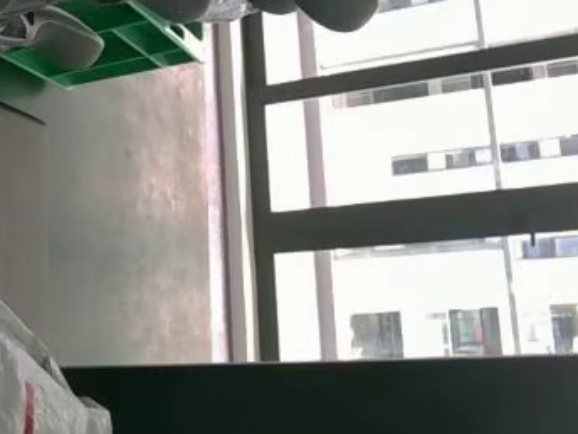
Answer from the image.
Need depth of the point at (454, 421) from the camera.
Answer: 30.7 cm
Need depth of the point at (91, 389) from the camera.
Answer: 35.5 cm
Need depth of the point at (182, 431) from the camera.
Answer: 33.8 cm
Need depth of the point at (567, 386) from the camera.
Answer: 29.7 cm
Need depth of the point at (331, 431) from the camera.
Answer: 32.0 cm
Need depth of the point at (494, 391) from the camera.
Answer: 30.4 cm
